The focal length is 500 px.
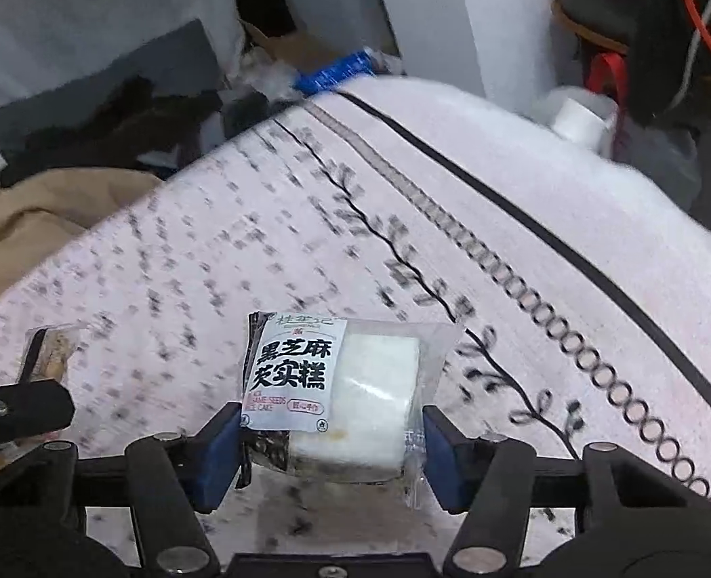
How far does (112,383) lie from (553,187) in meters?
0.288

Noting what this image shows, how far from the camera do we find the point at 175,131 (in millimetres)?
1306

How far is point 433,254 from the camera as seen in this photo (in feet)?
0.891

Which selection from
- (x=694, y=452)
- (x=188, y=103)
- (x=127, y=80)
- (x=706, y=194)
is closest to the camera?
(x=694, y=452)

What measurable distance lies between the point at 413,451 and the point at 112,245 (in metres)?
0.347

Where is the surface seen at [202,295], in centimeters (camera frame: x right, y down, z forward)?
(-9.7, 0.4, 31.0)

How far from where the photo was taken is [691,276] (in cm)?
20.2

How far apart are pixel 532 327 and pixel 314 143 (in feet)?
0.773

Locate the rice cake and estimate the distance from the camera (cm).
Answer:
(342, 395), 13.4 cm

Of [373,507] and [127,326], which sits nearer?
[373,507]

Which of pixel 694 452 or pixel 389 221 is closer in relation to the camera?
pixel 694 452

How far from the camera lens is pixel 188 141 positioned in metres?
1.285

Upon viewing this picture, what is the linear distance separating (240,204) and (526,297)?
0.219 metres

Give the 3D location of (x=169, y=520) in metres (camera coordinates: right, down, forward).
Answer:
(-0.026, 0.033, 0.063)

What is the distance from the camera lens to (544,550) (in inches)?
6.22

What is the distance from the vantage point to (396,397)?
5.24 inches

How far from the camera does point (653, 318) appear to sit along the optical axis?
0.196 metres

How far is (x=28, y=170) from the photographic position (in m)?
1.295
